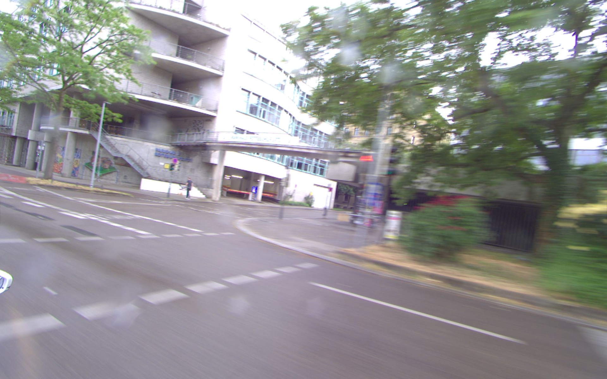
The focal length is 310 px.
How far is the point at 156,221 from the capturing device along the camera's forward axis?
11.3 meters

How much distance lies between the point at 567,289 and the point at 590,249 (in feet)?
3.92

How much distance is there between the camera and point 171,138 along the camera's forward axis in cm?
3253

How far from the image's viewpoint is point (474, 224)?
791cm

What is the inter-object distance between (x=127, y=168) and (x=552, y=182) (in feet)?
112

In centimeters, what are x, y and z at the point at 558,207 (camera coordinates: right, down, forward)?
(871, 31, 1072)

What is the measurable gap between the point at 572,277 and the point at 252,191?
136 ft

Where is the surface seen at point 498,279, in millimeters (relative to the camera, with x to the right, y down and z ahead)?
(4616, 1863, 7430)

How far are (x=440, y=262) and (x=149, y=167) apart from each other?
1231 inches

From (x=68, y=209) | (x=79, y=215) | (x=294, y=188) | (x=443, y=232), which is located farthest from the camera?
(x=294, y=188)

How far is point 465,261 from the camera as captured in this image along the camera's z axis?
9.73 meters

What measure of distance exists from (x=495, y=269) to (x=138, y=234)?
972 cm

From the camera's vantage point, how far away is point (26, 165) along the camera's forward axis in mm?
39652

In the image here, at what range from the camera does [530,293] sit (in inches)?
246

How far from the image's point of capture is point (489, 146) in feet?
42.2

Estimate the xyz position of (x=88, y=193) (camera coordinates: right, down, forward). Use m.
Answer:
(-13.90, -0.28, 19.99)

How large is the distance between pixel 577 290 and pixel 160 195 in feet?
87.9

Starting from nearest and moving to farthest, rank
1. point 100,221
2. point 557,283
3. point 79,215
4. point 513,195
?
point 557,283
point 100,221
point 79,215
point 513,195

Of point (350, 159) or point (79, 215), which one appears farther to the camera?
point (350, 159)

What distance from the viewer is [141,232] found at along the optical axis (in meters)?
8.60

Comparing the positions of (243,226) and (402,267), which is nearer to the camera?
(402,267)

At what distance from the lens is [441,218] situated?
322 inches
